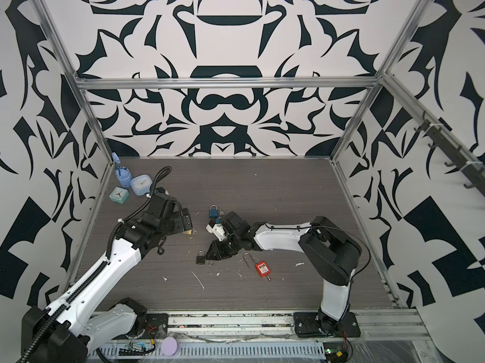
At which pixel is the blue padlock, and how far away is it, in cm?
(213, 213), 101.7 cm
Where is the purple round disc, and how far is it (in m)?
(170, 346), 0.643 m
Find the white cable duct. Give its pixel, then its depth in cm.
(99, 351), 70.6 cm
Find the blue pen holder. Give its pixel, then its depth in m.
(124, 175), 1.061 m
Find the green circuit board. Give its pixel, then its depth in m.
(135, 349), 0.720 m
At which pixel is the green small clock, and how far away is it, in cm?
(119, 194), 105.7 cm
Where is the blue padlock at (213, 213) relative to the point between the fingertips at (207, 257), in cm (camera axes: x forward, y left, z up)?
12.5, -2.3, 14.7
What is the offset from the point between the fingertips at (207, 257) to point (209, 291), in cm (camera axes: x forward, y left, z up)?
-6.3, -0.9, -9.9
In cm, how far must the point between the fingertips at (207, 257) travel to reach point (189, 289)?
12.7
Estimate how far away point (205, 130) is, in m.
1.17
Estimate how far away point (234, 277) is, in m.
0.86
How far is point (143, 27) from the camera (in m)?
0.81
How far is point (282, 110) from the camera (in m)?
1.08
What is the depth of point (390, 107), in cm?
89.9
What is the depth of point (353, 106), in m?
1.06
